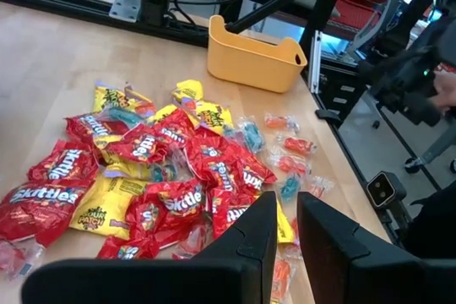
Which vertical edge of the picture, right or left, is nearest to the red candy packet @ column 70, row 164?
left

With pixel rows counted downward from the top edge, which has the smaller row number, the yellow packet @ column 100, row 212 or the red candy packet @ column 70, row 164?
the red candy packet

Sorting the yellow packet @ column 100, row 212 and the red candy packet @ column 70, row 164 by pixel row counted from the top, smallest first, which ends up first in the list: the red candy packet @ column 70, row 164 or the yellow packet @ column 100, row 212?
the red candy packet

